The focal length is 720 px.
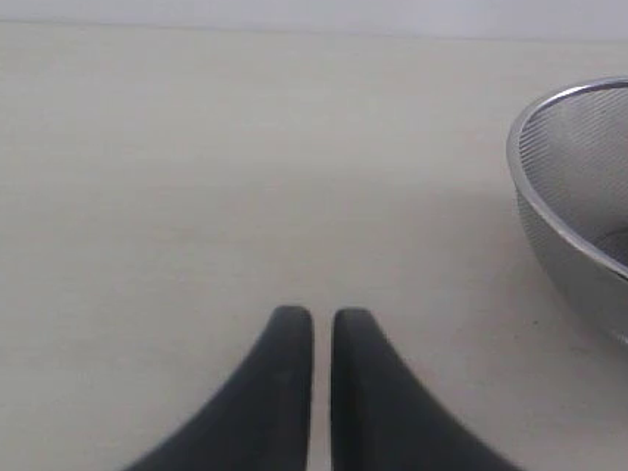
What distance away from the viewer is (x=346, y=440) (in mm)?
78

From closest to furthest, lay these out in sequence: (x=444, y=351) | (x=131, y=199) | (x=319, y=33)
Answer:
(x=444, y=351) → (x=131, y=199) → (x=319, y=33)

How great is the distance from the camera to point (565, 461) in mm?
294

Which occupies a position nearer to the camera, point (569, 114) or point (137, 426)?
point (137, 426)

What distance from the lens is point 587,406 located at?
1.033 ft

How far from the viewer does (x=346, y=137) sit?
1.592ft

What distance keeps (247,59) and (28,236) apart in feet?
0.826

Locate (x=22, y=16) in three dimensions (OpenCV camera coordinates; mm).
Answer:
(-254, -191, 634)

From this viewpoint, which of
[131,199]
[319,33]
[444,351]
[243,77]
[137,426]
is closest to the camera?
[137,426]

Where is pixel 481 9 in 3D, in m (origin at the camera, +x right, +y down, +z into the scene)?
(0.143, -0.193, 0.607)

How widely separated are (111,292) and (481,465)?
31.8cm

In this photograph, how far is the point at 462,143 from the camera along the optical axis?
483 millimetres

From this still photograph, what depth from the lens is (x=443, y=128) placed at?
49.9 centimetres

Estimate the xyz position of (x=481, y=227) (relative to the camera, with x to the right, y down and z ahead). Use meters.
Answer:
(0.096, -0.005, 0.410)

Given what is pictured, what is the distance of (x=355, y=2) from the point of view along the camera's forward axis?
1.999 ft

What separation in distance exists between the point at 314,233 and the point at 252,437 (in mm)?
329

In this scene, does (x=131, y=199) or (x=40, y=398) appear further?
(x=131, y=199)

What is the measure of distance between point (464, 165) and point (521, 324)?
0.139 metres

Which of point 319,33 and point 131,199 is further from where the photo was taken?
point 319,33

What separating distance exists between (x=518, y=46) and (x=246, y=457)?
59.8cm

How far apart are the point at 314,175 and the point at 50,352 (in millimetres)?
187

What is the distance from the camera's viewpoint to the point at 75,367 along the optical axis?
32.7 centimetres

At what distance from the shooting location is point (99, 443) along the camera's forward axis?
0.297m
